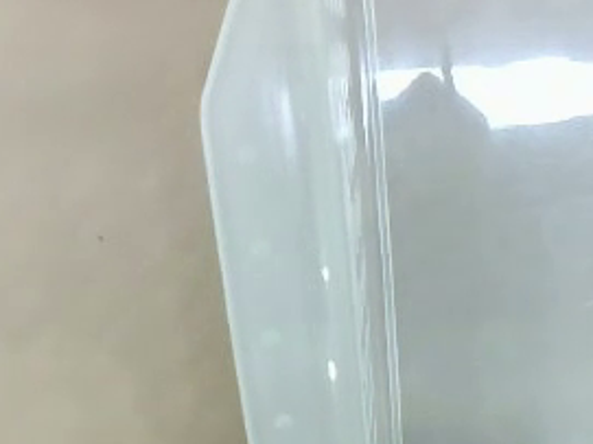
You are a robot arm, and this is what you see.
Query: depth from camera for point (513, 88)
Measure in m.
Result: Looks like 0.160 meters.
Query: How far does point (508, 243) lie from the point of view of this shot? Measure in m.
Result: About 0.168 meters.
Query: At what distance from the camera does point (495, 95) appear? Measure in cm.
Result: 16.0 centimeters, roughly.
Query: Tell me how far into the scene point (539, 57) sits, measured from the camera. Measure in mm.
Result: I'd estimate 158 millimeters.
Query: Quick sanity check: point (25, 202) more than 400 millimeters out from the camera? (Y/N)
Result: N
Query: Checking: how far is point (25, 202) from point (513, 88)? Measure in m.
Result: That's roughly 0.103 meters.
